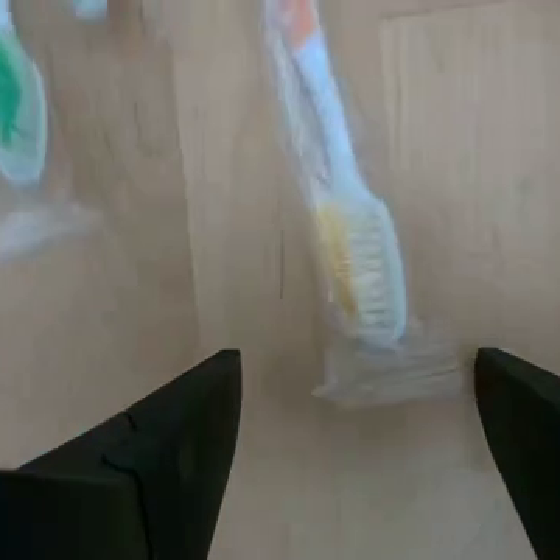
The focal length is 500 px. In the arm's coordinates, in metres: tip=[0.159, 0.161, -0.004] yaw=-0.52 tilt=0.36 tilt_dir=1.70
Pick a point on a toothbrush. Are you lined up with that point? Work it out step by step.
Toothbrush: at (11, 80)
Where the gripper would land: (357, 366)
Offset right in the image ≈ -0.081 m
Offset up in the image ≈ 0.064 m
Image right, in the arm's axes = (cos(yaw), sin(yaw)) = (cos(-0.52), sin(-0.52)) = (0.868, -0.497)
Image up, in the arm's axes = (-sin(yaw), cos(yaw)) = (0.497, 0.868)
Move = offset right · image right + offset up · image up = -0.081 · (0.868, -0.497) + 0.064 · (0.497, 0.868) = (-0.038, 0.096) m
Goal = tip + move = (0.159, 0.161) + (-0.038, 0.096) = (0.121, 0.257) m
Length of the move = √((-0.038)² + 0.096²) = 0.103 m
Lined up (within 0.02 m)? 0.103 ≥ 0.02, so no
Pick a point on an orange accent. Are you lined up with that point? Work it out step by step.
Orange accent: at (301, 31)
Where the gripper would land: (357, 366)
Offset right in the image ≈ -0.013 m
Offset up in the image ≈ 0.071 m
Image right, in the arm's axes = (cos(yaw), sin(yaw)) = (cos(-0.52), sin(-0.52)) = (0.868, -0.497)
Image up, in the arm's axes = (-sin(yaw), cos(yaw)) = (0.497, 0.868)
Move = offset right · image right + offset up · image up = -0.013 · (0.868, -0.497) + 0.071 · (0.497, 0.868) = (0.024, 0.068) m
Goal = tip + move = (0.159, 0.161) + (0.024, 0.068) = (0.183, 0.229) m
Length of the move = √(0.024² + 0.068²) = 0.072 m
Lined up (within 0.02 m)? 0.072 ≥ 0.02, so no
